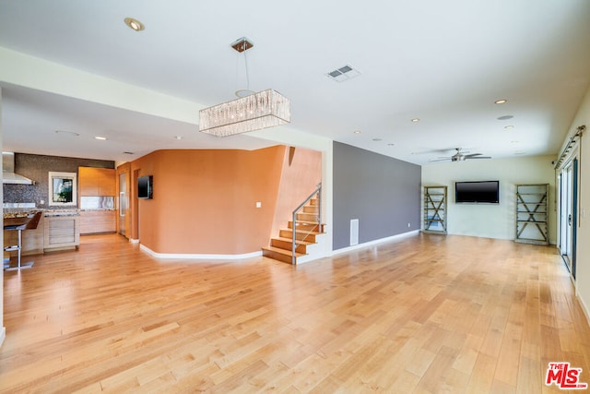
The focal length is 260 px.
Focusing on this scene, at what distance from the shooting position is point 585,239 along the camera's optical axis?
3.26m

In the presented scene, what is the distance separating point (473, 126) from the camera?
16.3 ft

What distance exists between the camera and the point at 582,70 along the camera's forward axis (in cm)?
275

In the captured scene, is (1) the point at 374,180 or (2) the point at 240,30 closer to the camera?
(2) the point at 240,30

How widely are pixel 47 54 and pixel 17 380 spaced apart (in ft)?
9.29

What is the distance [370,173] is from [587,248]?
4.73m

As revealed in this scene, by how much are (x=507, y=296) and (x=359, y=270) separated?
2.15m

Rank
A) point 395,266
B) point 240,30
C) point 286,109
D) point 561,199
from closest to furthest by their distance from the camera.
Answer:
point 240,30
point 286,109
point 395,266
point 561,199

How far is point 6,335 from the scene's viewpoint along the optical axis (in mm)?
2607

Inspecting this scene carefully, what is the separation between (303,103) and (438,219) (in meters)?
8.31

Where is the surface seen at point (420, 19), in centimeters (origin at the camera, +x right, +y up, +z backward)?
(97, 136, -201)

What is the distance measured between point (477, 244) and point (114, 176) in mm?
12292

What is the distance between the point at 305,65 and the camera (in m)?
2.68

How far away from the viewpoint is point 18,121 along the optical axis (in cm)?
392

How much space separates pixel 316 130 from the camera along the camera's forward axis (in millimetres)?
5250

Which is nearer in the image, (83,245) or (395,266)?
(395,266)

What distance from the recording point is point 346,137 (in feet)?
19.5

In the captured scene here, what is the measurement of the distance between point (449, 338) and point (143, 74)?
425 cm

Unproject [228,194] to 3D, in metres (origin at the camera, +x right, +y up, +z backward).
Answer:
(-1.49, 0.06, -5.80)

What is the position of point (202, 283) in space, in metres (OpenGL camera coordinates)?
(-1.48, -1.38, -4.16)

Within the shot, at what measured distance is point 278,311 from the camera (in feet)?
10.4

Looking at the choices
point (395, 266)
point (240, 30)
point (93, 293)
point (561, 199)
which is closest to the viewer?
point (240, 30)

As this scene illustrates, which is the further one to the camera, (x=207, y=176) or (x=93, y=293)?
(x=207, y=176)
